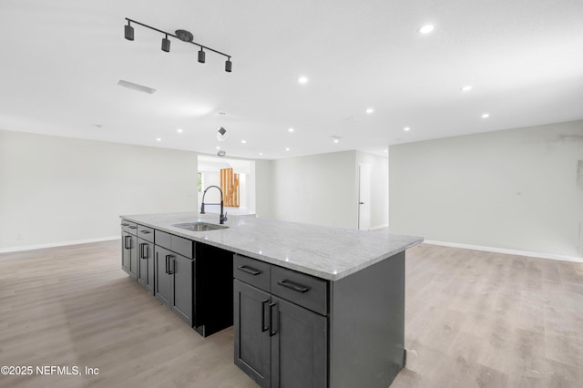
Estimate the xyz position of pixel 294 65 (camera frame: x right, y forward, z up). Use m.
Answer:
(0.03, 2.48, 1.29)

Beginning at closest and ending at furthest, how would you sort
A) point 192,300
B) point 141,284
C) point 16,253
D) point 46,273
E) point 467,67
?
1. point 192,300
2. point 467,67
3. point 141,284
4. point 46,273
5. point 16,253

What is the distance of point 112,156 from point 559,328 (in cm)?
862

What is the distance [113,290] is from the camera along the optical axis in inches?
123

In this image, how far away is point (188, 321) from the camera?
217 centimetres

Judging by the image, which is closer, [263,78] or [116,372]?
[116,372]

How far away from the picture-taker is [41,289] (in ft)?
10.3

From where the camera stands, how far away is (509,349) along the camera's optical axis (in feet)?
6.56

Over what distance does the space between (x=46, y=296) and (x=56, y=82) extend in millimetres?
2512

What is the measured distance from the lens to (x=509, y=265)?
426 cm

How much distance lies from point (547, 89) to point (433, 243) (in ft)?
12.6

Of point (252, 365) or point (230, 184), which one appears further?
point (230, 184)

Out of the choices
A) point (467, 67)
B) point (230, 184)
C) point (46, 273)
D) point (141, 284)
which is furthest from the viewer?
point (230, 184)

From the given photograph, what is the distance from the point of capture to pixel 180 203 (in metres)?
7.81

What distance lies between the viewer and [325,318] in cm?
115

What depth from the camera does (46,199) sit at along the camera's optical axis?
5.59m

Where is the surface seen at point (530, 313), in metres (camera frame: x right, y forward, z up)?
(2.49, 2.57, -1.25)

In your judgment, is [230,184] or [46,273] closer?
[46,273]

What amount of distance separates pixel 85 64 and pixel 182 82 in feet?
2.93

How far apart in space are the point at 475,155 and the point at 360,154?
3.01 metres

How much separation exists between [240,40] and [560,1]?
88.6 inches

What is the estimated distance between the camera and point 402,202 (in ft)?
21.6

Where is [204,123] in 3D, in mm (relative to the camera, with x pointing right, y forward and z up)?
(-1643, 4676, 1333)
